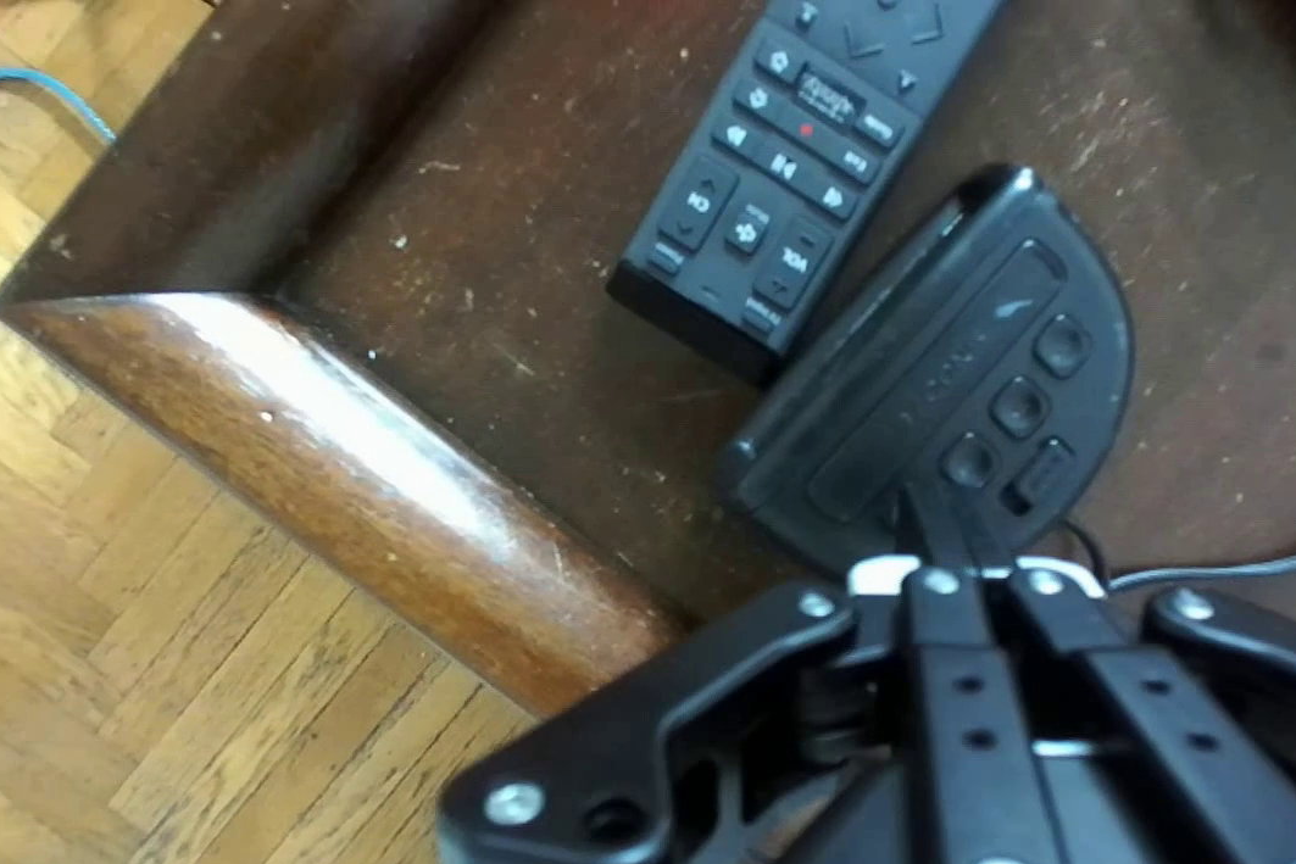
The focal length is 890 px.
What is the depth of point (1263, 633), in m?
0.113
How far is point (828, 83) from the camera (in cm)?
19.6
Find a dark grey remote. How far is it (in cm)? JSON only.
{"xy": [845, 68], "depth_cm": 19.6}
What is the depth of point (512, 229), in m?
0.215
